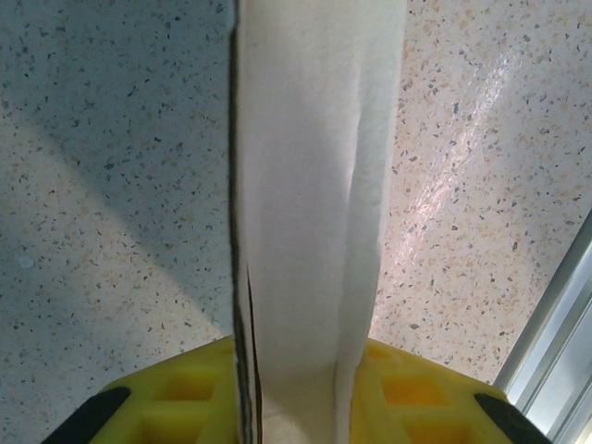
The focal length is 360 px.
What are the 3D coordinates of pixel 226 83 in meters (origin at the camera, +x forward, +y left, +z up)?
(0.182, 0.035, 0.070)

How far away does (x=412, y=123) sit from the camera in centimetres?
18.9

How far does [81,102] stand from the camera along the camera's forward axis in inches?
7.14

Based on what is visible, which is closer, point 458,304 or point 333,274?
point 333,274

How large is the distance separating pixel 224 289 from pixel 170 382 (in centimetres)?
13.4

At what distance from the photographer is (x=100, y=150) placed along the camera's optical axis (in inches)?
7.33

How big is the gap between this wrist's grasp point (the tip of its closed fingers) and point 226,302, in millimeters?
119

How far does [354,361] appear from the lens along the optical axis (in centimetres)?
7.4

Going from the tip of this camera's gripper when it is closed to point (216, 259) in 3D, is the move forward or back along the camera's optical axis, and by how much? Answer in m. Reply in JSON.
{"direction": "forward", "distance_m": 0.106}

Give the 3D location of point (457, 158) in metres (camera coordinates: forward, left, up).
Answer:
(0.193, -0.087, 0.034)

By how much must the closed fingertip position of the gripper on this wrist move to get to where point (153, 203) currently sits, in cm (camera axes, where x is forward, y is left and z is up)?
(9.9, 7.8, 4.4)

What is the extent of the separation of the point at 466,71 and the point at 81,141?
20.2cm

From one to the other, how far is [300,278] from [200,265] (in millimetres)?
145

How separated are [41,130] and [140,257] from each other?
0.268 ft

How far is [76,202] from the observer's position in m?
0.191

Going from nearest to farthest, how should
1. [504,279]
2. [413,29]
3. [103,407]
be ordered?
[103,407] → [413,29] → [504,279]

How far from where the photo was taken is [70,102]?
18.1 cm

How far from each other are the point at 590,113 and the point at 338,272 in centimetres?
20.5

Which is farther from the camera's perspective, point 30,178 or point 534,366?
point 534,366

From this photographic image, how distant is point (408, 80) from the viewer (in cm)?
18.4

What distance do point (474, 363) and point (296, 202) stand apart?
0.681 ft

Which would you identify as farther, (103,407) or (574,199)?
(574,199)

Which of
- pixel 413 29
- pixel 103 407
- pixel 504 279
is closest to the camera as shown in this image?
pixel 103 407

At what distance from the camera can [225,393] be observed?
6.3 cm

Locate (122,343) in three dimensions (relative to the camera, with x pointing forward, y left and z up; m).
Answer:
(0.207, 0.101, -0.071)

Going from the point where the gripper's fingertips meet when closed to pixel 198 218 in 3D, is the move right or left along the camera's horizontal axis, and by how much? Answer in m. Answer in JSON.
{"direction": "left", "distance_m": 0.054}

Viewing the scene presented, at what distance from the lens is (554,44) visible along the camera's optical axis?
0.183m
